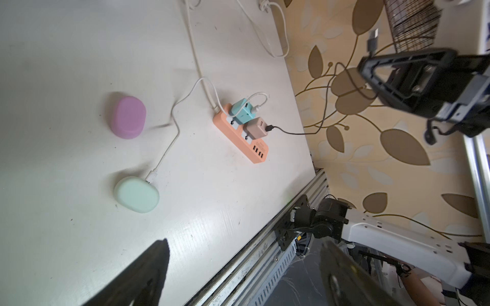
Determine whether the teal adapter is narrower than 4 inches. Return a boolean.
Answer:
True
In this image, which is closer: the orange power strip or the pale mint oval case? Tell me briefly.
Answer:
The pale mint oval case is the nearer one.
